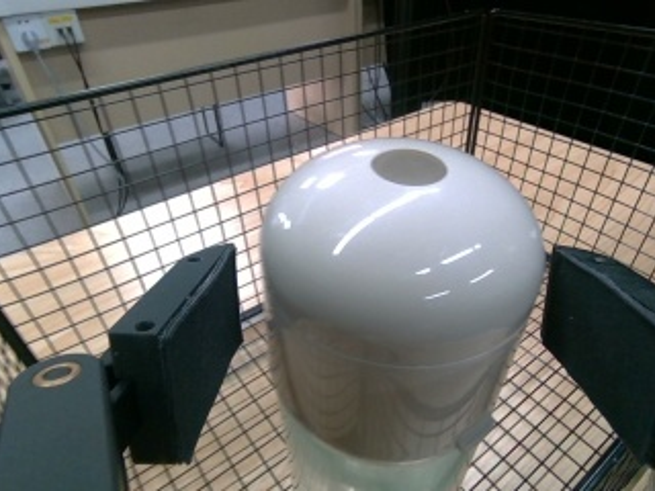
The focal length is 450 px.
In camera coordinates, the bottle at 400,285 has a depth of 72 mm.
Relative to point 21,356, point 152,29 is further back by 1146 mm.
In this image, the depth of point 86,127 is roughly 1391 mm.
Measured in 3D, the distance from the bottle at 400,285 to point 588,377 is 39 mm.
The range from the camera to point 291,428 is 111 mm.
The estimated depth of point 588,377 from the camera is 76 mm.
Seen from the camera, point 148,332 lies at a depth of 63 mm.
